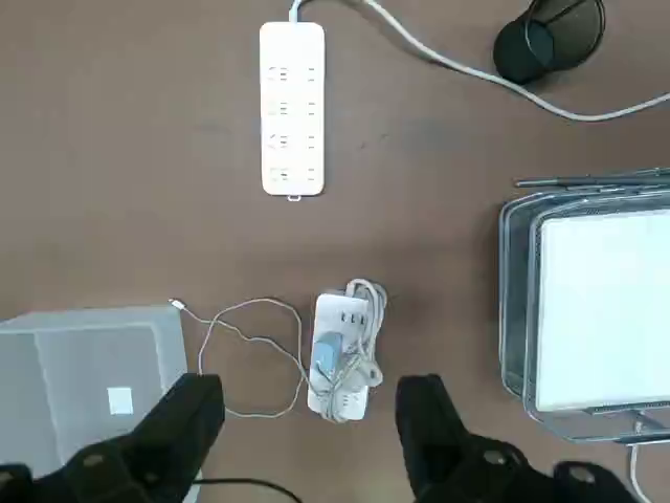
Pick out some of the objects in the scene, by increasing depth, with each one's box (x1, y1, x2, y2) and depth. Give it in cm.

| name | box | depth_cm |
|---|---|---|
| white paper | [536, 210, 670, 411] | 43.5 |
| clear plastic bin | [498, 185, 670, 443] | 46.1 |
| white power strip | [260, 22, 325, 200] | 50.5 |
| black mesh pen holder | [493, 0, 605, 85] | 51.8 |
| white charging cable | [311, 279, 387, 423] | 55.0 |
| white power strip | [308, 280, 386, 422] | 55.2 |
| clear plastic bin | [0, 306, 187, 477] | 61.2 |
| white paper | [107, 387, 133, 415] | 62.2 |
| white charging cable | [628, 421, 651, 503] | 65.7 |

